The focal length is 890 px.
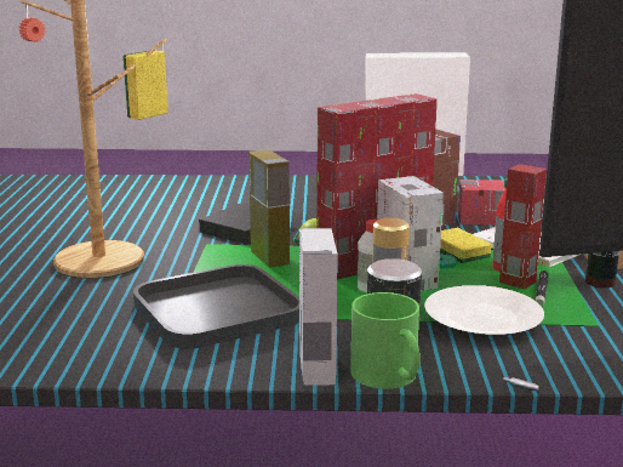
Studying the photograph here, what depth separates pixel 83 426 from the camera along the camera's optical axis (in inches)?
91.94

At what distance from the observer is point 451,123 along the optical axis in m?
2.866

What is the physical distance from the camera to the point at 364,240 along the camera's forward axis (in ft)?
4.615

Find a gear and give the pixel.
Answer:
(32, 29)

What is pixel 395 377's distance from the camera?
113.7cm

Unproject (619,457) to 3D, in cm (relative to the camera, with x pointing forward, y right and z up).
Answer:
(222.0, 75.8, -55.1)

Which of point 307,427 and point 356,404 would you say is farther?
point 307,427

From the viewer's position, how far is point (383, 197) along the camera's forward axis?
143.7cm

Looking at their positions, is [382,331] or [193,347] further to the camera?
[193,347]

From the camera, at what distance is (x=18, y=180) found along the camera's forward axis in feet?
6.655

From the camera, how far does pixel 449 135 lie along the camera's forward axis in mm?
1690

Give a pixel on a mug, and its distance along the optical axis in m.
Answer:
(384, 340), 1.117 m

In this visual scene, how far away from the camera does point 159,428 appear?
2.327m

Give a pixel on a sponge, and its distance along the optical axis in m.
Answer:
(146, 85), 1.538 m

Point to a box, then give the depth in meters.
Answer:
(366,159), 1.434 meters

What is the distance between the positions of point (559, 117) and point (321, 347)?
1.368 feet

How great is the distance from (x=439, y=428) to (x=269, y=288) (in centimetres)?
108.2

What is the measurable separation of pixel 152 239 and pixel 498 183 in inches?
26.67

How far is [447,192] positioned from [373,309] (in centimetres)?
57.6

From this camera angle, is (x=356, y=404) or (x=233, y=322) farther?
(x=233, y=322)

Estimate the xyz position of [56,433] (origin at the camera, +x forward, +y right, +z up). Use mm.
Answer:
(2302, -663, -520)
